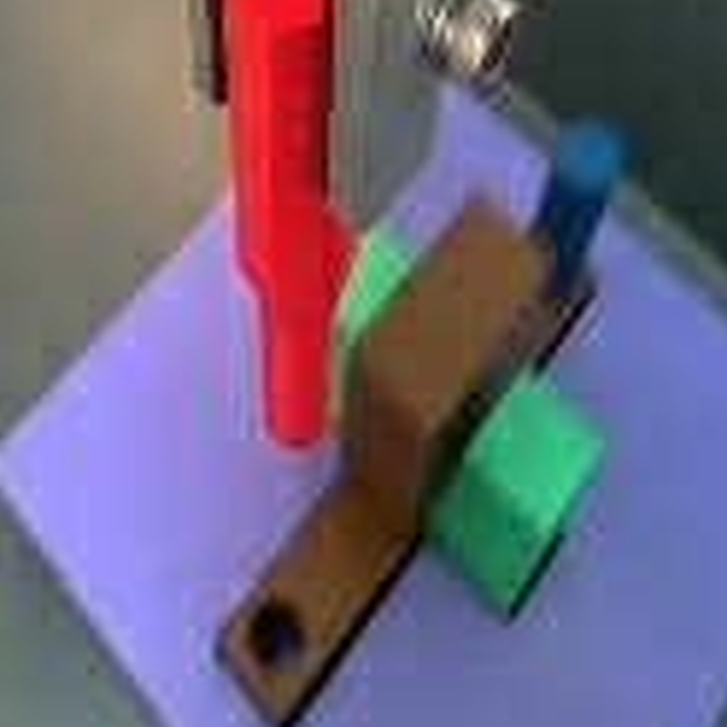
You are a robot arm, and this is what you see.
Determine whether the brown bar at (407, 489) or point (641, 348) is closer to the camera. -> brown bar at (407, 489)
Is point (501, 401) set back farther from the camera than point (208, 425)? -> nope
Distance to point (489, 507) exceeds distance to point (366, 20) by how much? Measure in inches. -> 6.8
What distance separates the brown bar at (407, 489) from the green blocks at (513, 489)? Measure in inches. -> 1.3
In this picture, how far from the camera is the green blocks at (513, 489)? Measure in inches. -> 11.1
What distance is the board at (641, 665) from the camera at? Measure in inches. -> 12.7
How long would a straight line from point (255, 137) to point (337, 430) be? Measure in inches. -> 7.9
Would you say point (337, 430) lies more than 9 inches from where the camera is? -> yep
